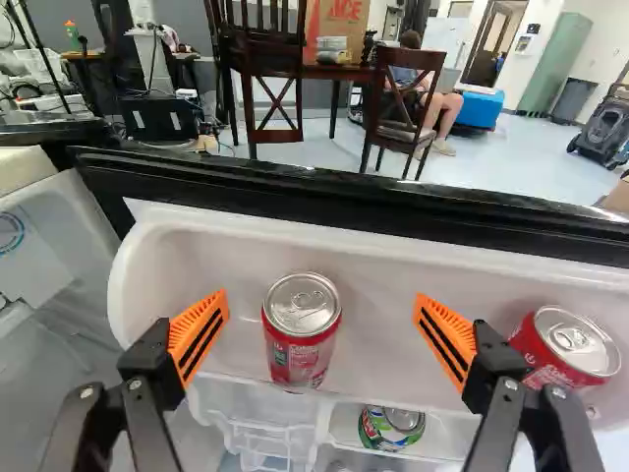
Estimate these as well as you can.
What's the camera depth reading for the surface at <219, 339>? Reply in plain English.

I'd say 0.23 m.

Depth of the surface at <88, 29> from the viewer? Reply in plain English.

Approximately 2.00 m.

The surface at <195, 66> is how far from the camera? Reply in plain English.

Roughly 2.26 m.

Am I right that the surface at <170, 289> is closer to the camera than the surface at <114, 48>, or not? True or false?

True

